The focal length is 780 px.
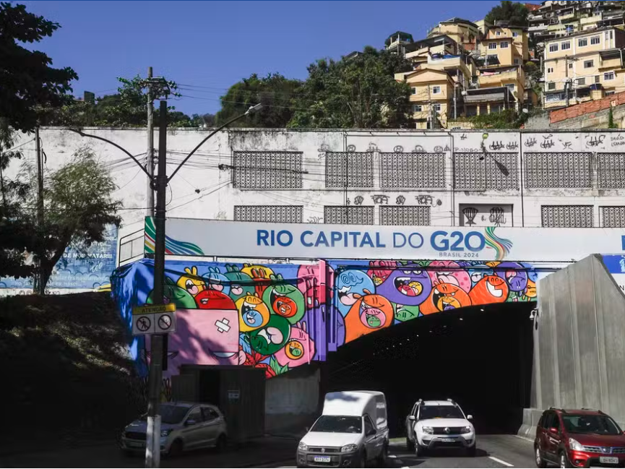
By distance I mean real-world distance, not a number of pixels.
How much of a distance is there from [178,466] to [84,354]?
31.6 ft

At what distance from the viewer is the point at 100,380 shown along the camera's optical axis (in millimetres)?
26001

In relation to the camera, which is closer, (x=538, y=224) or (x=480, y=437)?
(x=480, y=437)

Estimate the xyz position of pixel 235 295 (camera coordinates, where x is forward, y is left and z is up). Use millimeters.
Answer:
(30778, 3049, -2395)

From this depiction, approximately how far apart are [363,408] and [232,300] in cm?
1008

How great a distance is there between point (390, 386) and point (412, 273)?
2070 centimetres

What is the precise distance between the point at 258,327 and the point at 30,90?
15.5 m

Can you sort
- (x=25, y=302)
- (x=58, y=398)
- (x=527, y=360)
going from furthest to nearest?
1. (x=527, y=360)
2. (x=25, y=302)
3. (x=58, y=398)

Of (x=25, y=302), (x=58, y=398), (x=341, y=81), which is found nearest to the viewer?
(x=58, y=398)

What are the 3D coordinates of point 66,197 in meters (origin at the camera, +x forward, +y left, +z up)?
(35.19, 11.09, 1.66)

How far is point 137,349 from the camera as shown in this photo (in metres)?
28.6

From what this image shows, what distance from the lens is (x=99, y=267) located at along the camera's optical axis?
44171mm

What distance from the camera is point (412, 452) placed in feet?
82.9

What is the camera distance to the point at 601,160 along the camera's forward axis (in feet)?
157

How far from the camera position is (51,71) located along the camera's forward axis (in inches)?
708

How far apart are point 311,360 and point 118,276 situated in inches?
336

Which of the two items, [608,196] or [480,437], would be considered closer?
[480,437]

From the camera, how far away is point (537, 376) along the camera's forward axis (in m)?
33.2

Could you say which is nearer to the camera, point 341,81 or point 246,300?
point 246,300

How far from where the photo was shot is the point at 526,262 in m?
32.7

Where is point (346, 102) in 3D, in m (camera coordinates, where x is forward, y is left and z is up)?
(69.48, -3.03, 11.79)

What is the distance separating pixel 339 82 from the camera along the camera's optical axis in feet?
239

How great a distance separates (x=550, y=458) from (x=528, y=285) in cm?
1383
